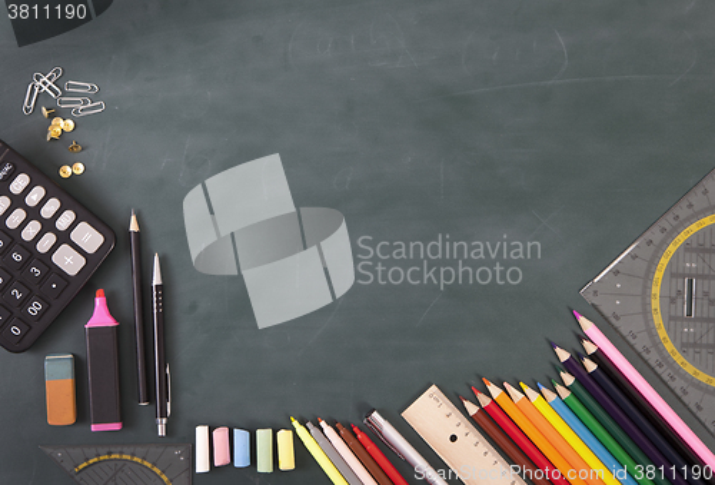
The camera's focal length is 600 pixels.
the colored pencil seen at column 641, row 404 distance from viewpoint (millimetres): 474
object width the pink highlighter seen at column 103, row 366 (millimetres): 24
the pink highlighter seen at column 103, row 366 overall length (millimetres): 110
